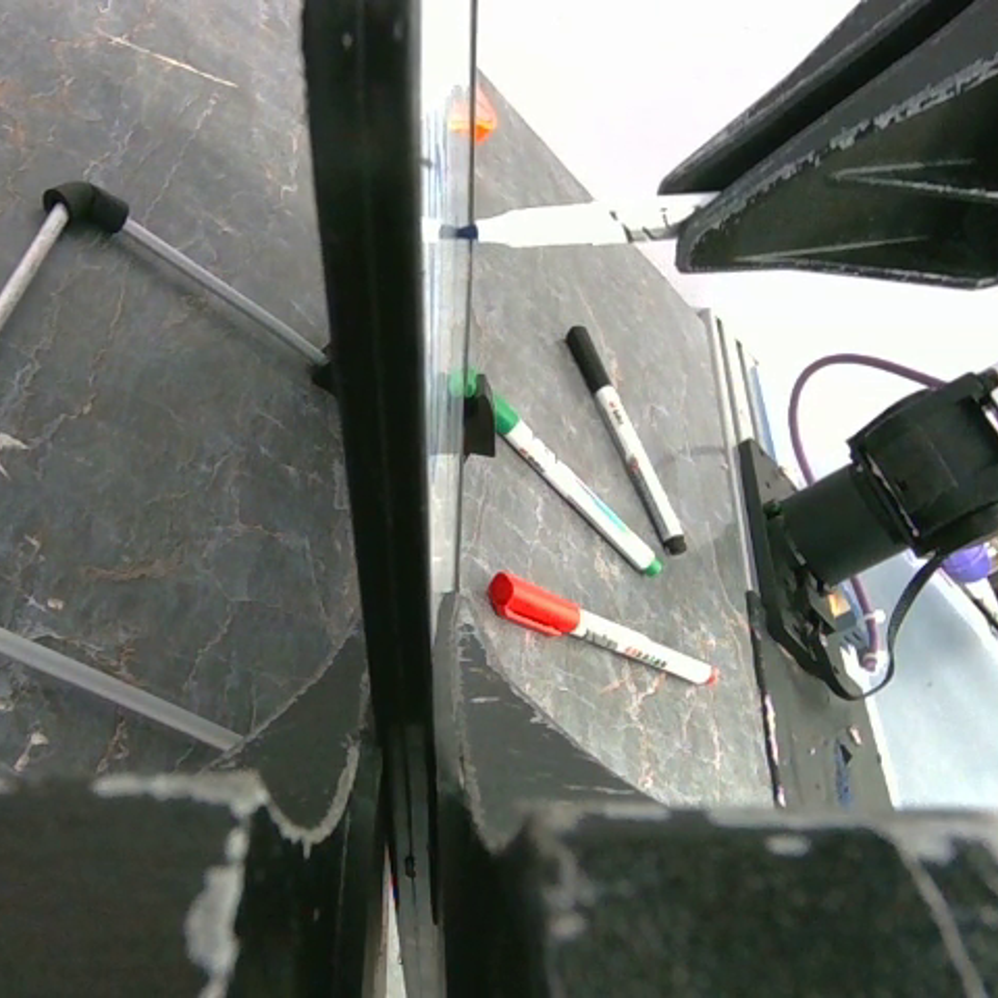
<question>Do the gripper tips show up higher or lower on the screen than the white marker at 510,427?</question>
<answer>Lower.</answer>
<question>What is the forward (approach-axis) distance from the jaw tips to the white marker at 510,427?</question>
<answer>18.8 cm.</answer>
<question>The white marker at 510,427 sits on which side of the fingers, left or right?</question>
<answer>Right.</answer>
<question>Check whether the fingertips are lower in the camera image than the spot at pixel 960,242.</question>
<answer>Yes.</answer>
